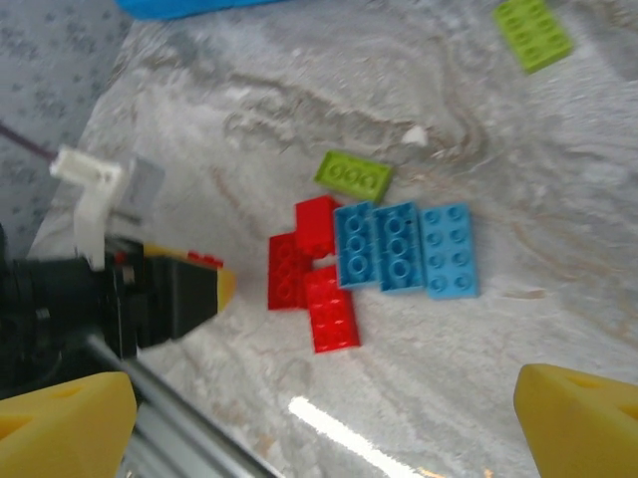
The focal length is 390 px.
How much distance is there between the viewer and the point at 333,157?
0.341 meters

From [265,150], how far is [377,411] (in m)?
0.263

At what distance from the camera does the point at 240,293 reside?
365mm

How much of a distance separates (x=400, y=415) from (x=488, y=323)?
0.089 meters

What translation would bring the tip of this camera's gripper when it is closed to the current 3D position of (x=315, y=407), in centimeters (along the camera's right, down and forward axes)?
(-0.5, 9.6, 20.9)

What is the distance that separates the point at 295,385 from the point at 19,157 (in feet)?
1.898

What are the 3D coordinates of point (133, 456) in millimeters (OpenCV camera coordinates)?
(-185, 215, 381)

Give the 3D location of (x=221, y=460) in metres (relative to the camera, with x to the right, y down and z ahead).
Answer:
(-0.085, 0.190, 0.331)

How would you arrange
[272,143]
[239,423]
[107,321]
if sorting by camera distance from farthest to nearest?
[272,143] > [239,423] > [107,321]

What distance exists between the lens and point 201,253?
0.403 m

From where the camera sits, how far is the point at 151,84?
0.533 m

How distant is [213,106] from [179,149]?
66mm

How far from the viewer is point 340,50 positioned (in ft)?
1.250

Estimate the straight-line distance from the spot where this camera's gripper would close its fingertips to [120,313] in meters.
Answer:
0.189

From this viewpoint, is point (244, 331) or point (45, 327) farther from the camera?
point (244, 331)

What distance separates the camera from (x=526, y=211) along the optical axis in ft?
0.865

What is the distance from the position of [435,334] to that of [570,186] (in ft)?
0.437

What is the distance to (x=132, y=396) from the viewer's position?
9.4 centimetres

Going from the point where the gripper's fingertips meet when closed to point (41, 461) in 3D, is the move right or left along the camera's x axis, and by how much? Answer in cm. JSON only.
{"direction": "left", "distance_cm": 4.8}

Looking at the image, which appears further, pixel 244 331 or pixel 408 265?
pixel 244 331

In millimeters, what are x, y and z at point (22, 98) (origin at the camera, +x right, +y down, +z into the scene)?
(-446, -212, 577)

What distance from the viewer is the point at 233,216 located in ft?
1.293

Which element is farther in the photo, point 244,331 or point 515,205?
point 244,331

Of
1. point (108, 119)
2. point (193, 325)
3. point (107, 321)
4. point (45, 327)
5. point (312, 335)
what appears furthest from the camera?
point (108, 119)

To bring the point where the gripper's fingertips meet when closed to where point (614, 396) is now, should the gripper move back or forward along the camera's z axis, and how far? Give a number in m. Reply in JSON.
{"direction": "back", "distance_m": 0.021}

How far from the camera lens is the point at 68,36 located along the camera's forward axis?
1.968 ft

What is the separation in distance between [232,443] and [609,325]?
0.293 meters
